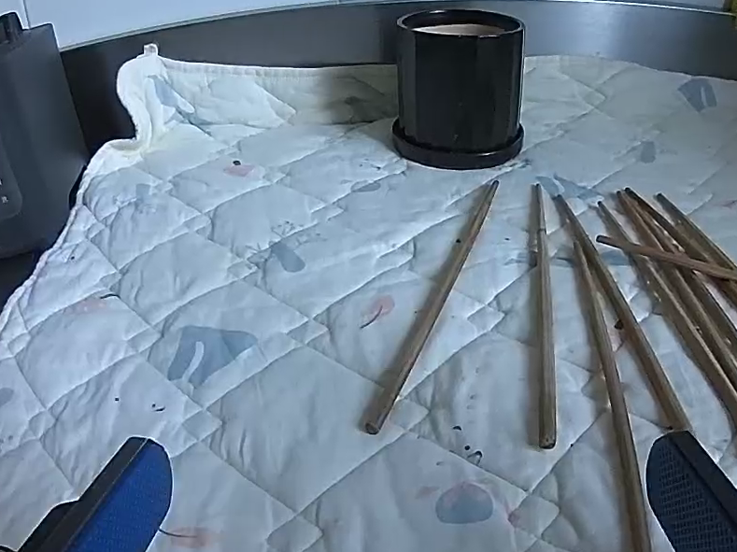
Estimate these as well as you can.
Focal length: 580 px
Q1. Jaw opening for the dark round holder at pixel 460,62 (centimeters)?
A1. 9.7 centimeters.

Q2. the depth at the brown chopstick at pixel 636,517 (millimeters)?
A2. 205 millimeters.

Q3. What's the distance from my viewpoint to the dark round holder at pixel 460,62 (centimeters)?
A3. 40.4 centimeters.

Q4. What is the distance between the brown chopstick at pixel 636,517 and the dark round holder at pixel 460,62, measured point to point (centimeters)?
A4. 32.8 centimeters.

